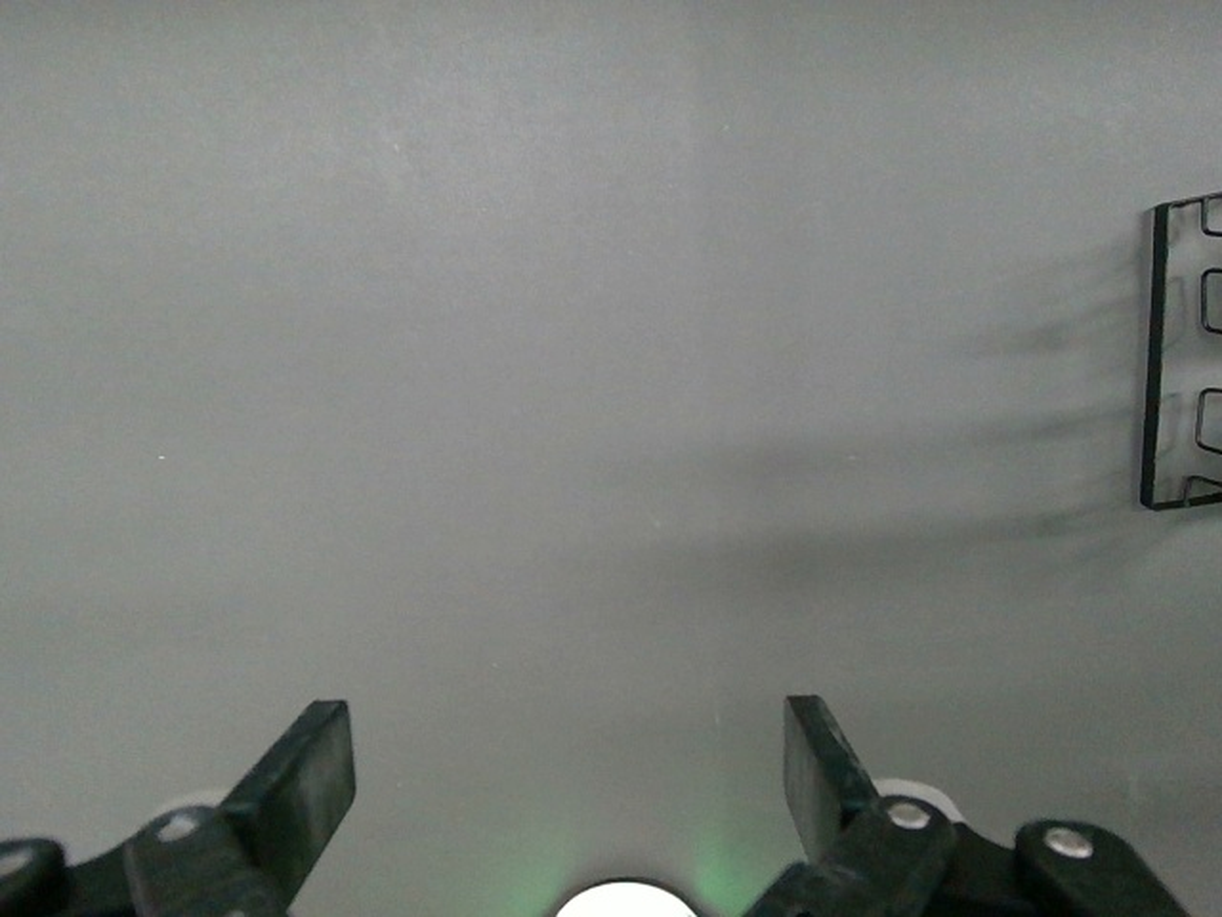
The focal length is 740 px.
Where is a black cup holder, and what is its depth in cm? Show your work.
Pixel: (1182, 354)
Opposite edges: (1179, 201), (1179, 507)
Apparent size = 507 - 201 = 306 px
True size ≈ 22.6 cm
Depth = focal length × true size / apparent size = 740 × 22.6 / 306 = 54.7 cm
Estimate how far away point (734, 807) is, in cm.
64.4
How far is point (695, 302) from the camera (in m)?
0.535
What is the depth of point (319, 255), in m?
0.530
